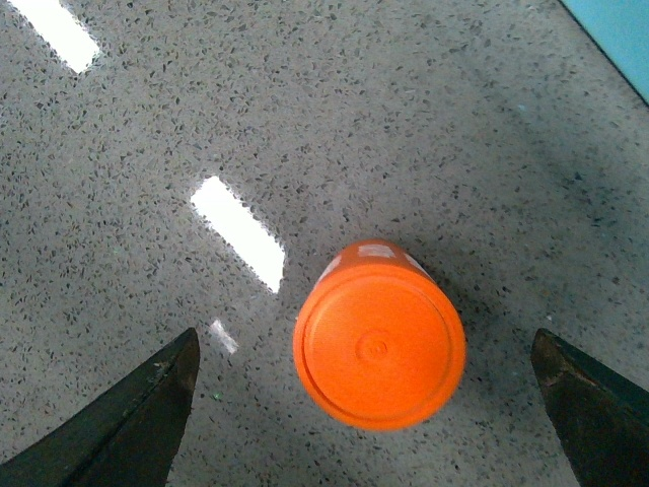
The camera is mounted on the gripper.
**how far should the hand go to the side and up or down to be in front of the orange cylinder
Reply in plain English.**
6mm right and 5mm down to line up with the orange cylinder.

